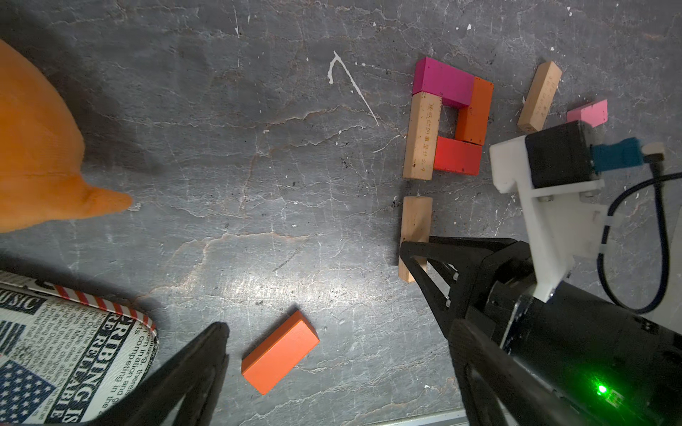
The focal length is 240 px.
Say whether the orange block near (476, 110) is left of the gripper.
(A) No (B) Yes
(A)
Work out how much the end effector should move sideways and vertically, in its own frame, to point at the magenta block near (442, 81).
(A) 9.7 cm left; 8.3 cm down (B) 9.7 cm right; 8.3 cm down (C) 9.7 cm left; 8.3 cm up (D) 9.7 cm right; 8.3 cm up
(D)
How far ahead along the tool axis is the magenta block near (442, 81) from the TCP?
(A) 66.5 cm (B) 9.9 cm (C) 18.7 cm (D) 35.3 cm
(C)
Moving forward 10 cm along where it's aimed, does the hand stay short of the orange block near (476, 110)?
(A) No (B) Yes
(B)
